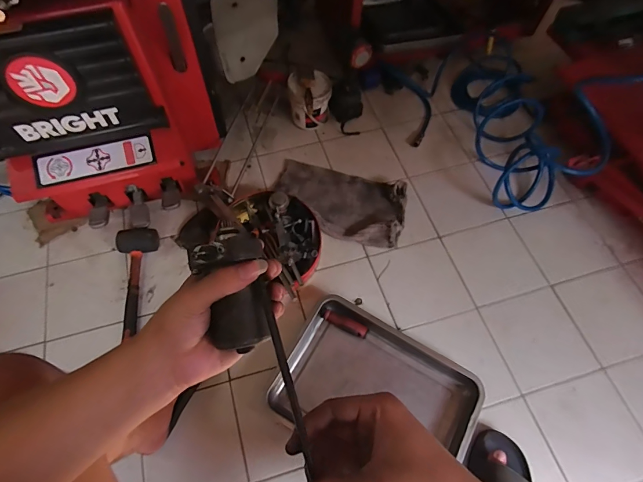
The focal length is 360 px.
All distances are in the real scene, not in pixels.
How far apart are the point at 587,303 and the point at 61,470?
3.453ft

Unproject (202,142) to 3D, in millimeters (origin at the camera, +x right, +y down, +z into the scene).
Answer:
(-328, -271, 973)

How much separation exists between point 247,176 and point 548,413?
35.63 inches

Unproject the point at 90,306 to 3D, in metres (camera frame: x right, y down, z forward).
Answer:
(-0.566, 0.159, 0.851)

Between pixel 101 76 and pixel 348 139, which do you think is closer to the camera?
pixel 101 76

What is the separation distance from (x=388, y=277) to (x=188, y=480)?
61.5 cm

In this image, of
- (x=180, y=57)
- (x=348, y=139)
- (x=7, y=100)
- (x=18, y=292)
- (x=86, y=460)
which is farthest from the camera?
(x=348, y=139)

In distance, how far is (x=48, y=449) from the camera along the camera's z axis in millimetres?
249

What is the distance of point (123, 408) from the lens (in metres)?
0.268

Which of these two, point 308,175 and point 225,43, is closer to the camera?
point 225,43

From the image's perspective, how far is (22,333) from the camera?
798 millimetres

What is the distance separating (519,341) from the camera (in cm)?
87.4

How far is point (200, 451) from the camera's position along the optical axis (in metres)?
0.731

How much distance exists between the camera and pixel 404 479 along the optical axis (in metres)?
0.239

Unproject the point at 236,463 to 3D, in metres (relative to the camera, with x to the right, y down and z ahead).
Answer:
(-0.173, 0.452, 0.727)

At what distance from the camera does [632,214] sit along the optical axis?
3.226 feet

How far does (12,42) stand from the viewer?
1.758 feet

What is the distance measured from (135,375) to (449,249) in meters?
0.860

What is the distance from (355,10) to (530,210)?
28.41 inches

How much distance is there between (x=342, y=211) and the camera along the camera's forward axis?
993 mm

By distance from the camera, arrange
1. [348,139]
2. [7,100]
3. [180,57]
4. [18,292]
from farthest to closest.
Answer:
[348,139] > [18,292] > [180,57] > [7,100]

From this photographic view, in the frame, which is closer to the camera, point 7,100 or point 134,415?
point 134,415

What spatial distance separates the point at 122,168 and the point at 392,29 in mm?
875
